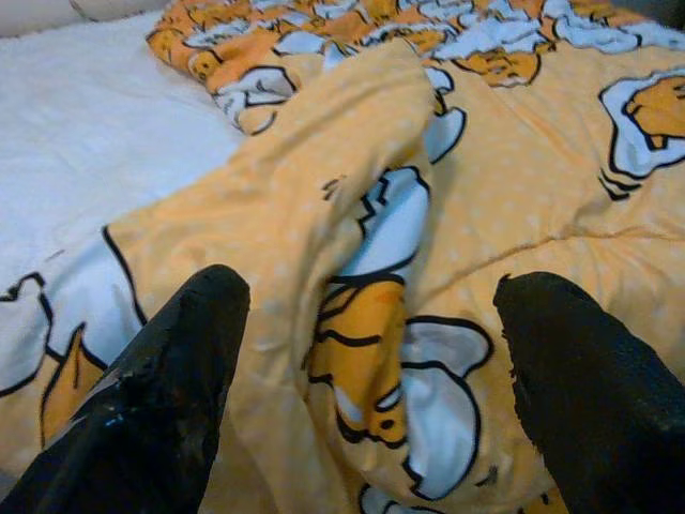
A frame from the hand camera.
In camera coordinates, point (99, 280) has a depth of 34.4cm.
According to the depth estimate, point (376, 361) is 29.8cm from the camera.
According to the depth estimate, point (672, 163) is 37.8cm from the camera.
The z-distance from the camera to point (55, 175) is 52.4cm.
